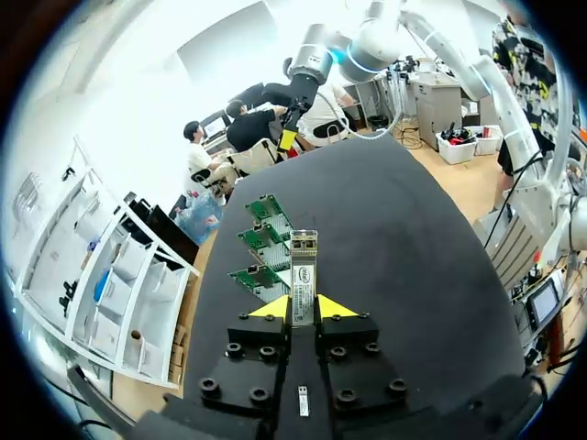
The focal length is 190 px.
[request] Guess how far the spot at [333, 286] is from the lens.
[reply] 34.3 cm
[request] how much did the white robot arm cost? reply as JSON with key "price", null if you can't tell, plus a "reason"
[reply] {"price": null, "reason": "can't tell the arm's price from a photo"}
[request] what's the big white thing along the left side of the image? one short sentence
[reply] It's a white shelving unit with bins on it.
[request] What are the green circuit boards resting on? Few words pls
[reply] the dark grey tabletop
